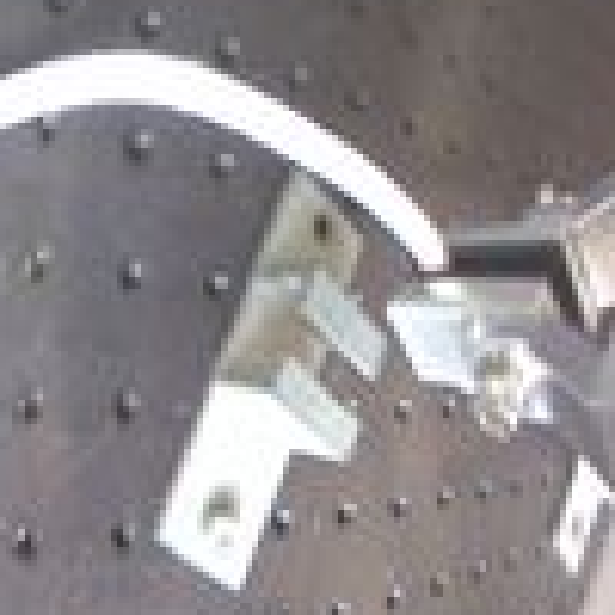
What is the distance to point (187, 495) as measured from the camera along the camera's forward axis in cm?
16.2

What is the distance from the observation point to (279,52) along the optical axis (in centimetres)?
18.6

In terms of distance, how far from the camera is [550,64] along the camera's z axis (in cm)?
28.7

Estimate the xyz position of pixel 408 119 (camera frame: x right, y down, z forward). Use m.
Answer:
(0.036, -0.050, 0.223)

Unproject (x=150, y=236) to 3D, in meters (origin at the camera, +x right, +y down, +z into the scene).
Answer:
(-0.040, -0.013, 0.160)

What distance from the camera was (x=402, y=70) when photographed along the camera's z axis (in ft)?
0.719

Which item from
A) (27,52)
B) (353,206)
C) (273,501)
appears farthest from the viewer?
(353,206)

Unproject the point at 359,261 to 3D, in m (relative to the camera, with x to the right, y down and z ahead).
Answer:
(0.017, -0.011, 0.205)

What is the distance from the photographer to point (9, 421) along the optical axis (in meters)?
0.136

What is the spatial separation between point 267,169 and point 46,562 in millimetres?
100

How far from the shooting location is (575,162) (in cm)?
29.9

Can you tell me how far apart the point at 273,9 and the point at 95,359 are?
93mm

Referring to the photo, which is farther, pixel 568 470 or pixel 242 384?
pixel 568 470

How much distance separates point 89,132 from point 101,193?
1.2 cm

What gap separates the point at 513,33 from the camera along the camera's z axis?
0.876ft

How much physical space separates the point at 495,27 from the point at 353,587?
179 millimetres

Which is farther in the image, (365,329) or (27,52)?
(365,329)

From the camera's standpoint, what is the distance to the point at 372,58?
210 millimetres

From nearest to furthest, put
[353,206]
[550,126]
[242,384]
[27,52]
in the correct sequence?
[27,52] < [242,384] < [353,206] < [550,126]

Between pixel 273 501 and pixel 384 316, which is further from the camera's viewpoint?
pixel 384 316

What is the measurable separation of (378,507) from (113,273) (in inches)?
4.20

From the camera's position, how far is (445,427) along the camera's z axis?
0.232 meters

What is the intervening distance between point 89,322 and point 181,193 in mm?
36
